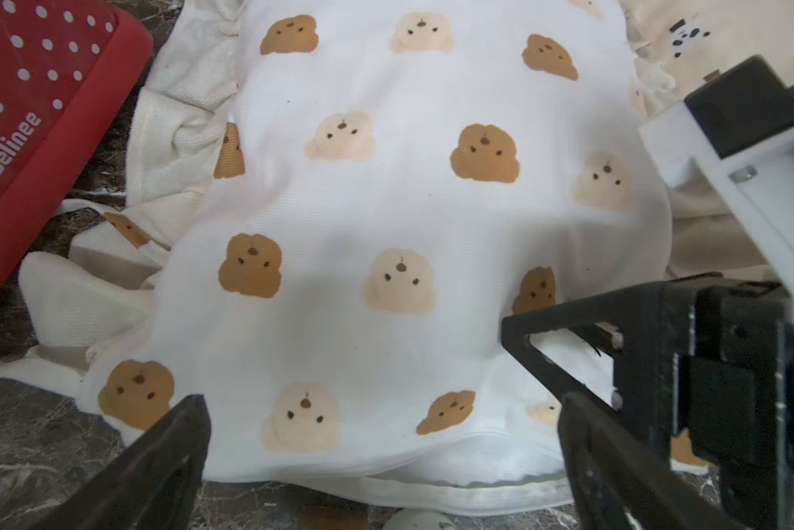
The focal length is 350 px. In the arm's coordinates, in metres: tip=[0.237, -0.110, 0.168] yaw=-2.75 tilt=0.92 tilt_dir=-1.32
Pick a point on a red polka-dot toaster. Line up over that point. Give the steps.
Red polka-dot toaster: at (17, 61)
Where the gripper would land: (350, 403)
Offset right in the image ≈ -0.204 m
Offset up in the image ≈ 0.170 m
Image right, in the arm's axes = (cos(yaw), sin(yaw)) = (cos(-2.75), sin(-2.75)) = (-0.924, -0.382)
Image up, in the arm's axes = (-sin(yaw), cos(yaw)) = (0.382, -0.924)
Move = offset right · image right + offset up · image up = -0.204 · (-0.924, -0.382) + 0.170 · (0.382, -0.924) = (0.253, -0.079) m
Target = tip + move = (0.237, -0.110) + (0.253, -0.079) = (0.490, -0.189) m
Length of the move = √(0.253² + (-0.079)²) = 0.265 m
Lined up before moving (within 0.02 m)? 0.265 ≥ 0.02, so no
